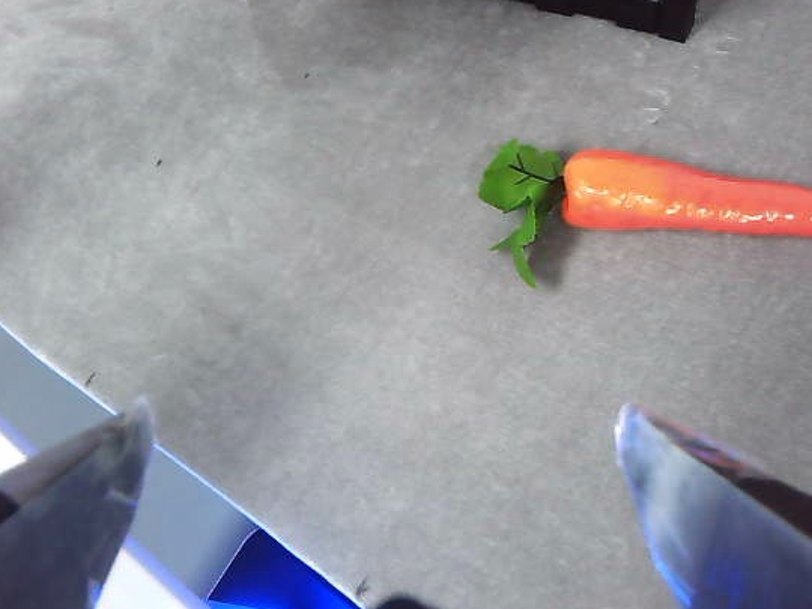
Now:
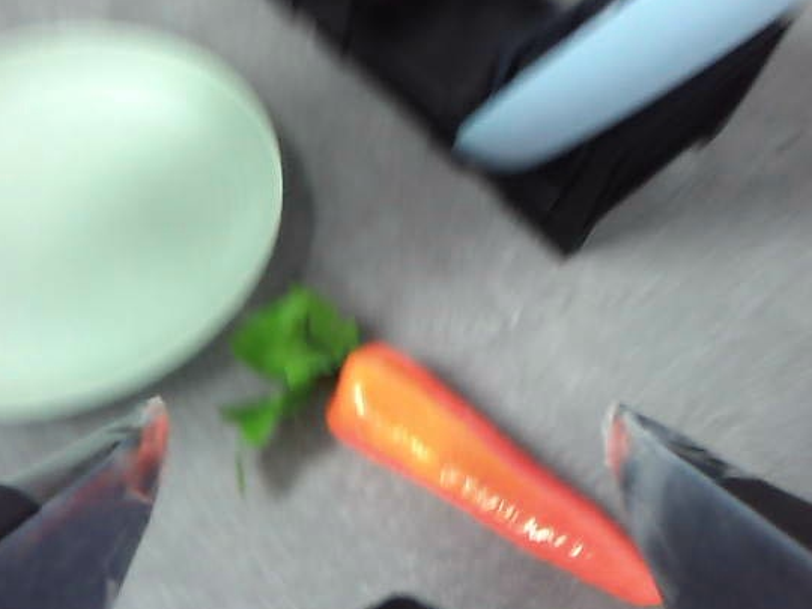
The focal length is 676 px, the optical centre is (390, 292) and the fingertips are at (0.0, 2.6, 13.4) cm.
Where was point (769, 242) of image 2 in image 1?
out of view
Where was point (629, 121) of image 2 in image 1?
out of view
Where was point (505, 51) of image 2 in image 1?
out of view
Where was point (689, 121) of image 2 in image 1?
out of view
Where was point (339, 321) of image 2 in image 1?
[541, 153]
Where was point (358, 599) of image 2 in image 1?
[646, 322]
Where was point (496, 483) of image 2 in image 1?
[710, 197]
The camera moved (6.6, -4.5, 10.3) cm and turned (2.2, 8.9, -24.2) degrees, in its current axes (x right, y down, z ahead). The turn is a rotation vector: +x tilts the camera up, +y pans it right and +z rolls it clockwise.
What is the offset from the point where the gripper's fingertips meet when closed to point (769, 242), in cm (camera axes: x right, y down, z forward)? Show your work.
Match in image 1: out of view, so can't triangulate
Estimated depth ~ 32.1 cm
Right of the camera ~ 17.8 cm
Down from the camera ~ -2.3 cm
From the fingertips = (right, down, depth) - fingertips = (17.8, -2.3, 32.1) - (0.0, 2.6, 13.4) = (17.8, -4.9, 18.7) cm
Between the fingers? no
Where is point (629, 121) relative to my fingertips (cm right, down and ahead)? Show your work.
Match in image 1: out of view, so can't triangulate
Estimated depth ~ 25.1 cm
Right of the camera = (x - centre x) * depth / focal length = (629 - 390) * 25.1 / 676 = 8.9 cm
Down from the camera = (y - centre y) * depth / focal length = (121 - 292) * 25.1 / 676 = -6.3 cm
From the fingertips = (right, down, depth) - fingertips = (8.9, -6.3, 25.1) - (0.0, 2.6, 13.4) = (8.9, -8.9, 11.7) cm
Between the fingers? no
